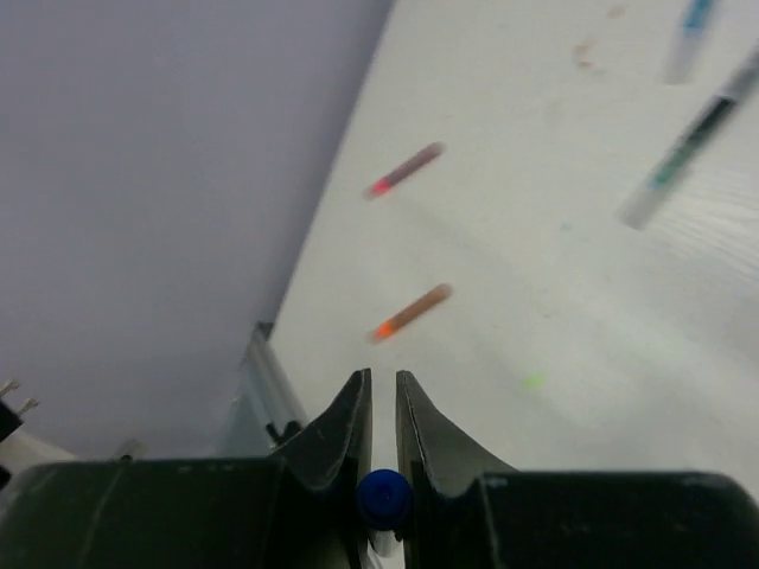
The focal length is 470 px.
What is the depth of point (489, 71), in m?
0.40
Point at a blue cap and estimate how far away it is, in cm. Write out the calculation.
Location: (383, 492)
Endpoints: (384, 470), (384, 530)
Apparent size = 530 − 470 = 60 px
Physical size ≈ 1.1 cm
Distance = focal length × physical size ÷ apparent size = 470 × 1.1 ÷ 60 = 8.6 cm
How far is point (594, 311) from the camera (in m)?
0.30
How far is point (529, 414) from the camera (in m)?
0.33
